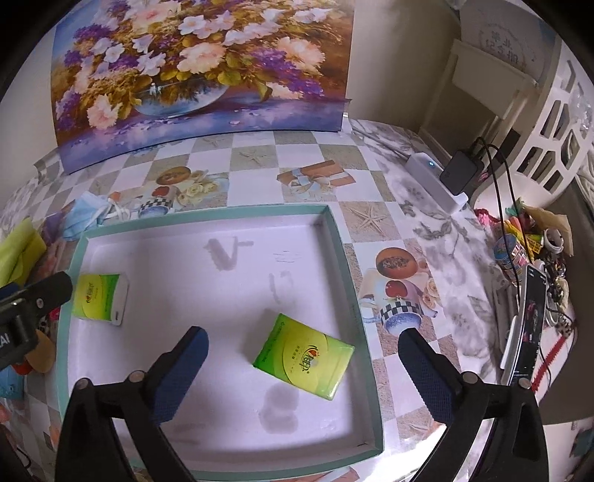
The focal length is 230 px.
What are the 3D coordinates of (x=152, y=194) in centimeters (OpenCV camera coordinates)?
(-19.6, -8.8, 24.5)

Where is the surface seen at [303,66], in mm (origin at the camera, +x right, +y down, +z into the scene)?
(3, -308, 264)

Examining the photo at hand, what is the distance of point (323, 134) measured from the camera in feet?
1.132

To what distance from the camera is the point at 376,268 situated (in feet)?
0.750

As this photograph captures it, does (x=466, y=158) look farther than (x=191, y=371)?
Yes

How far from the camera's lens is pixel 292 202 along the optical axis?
26.0cm

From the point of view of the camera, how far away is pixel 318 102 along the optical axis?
1.026 ft

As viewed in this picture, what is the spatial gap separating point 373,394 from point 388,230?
184mm

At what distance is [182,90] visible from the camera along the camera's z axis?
0.250 metres

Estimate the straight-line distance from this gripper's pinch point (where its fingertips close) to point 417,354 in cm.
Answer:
6.7

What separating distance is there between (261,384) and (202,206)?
0.199 m

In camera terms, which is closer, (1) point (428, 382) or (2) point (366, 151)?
(1) point (428, 382)

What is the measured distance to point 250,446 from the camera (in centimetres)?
13.3

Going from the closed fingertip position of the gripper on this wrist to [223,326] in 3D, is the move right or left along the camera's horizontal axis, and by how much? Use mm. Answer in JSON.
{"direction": "left", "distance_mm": 67}

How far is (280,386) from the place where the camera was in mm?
162

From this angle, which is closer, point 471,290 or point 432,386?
point 432,386

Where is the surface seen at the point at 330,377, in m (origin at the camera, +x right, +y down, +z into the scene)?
(0.021, 0.083, 0.147)

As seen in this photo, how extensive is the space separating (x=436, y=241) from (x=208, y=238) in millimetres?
275

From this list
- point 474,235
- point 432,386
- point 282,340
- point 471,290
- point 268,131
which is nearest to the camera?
point 432,386

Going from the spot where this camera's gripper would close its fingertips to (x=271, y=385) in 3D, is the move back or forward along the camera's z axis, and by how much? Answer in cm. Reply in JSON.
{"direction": "forward", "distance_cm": 3.2}

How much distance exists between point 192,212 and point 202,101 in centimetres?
22.5

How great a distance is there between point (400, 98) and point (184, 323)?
57.7 cm

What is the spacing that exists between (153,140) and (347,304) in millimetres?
398

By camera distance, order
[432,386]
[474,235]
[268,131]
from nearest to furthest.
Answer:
[432,386], [474,235], [268,131]

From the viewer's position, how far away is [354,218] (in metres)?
0.258

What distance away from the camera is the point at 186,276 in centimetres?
19.8

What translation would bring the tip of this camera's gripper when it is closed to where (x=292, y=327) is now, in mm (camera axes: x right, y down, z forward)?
(-7, 12, 34)
